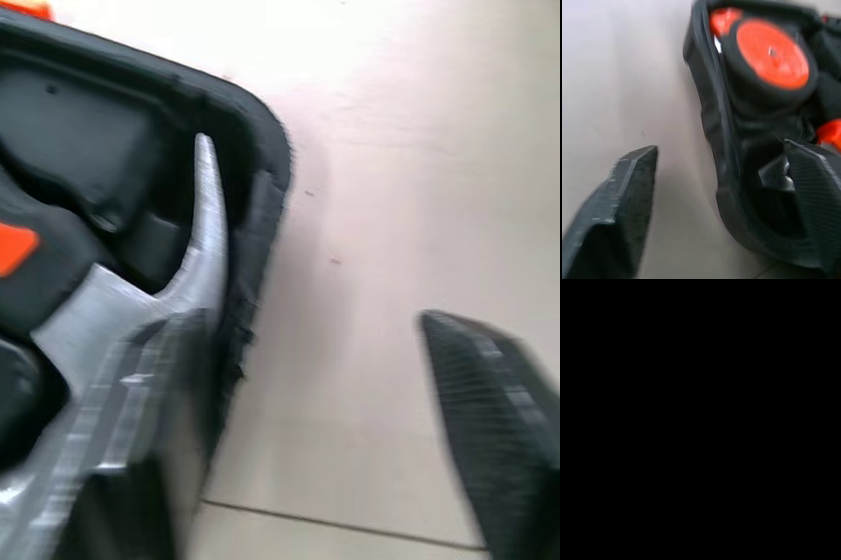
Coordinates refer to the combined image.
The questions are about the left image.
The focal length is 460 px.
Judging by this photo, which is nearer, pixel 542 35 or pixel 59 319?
pixel 59 319

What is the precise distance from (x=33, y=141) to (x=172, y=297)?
58 mm

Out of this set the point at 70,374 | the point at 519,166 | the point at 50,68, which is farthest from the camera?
the point at 519,166

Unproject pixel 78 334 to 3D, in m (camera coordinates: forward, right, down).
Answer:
(0.100, -0.045, 0.012)

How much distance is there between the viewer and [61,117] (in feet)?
0.39

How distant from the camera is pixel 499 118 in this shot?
14.9 centimetres

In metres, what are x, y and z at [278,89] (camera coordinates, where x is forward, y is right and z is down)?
(0.146, -0.001, -0.061)

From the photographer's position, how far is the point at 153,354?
7.3 centimetres

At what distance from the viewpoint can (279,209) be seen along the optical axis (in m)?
0.11

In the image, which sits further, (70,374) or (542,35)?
(542,35)

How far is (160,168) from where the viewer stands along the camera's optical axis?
0.393ft

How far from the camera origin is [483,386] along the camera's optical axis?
0.07 m

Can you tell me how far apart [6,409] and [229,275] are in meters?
0.06

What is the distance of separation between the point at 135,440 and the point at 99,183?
76mm

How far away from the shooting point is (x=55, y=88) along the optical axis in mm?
122

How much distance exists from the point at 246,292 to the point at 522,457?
0.06m

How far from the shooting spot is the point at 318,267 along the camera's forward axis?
13.0cm
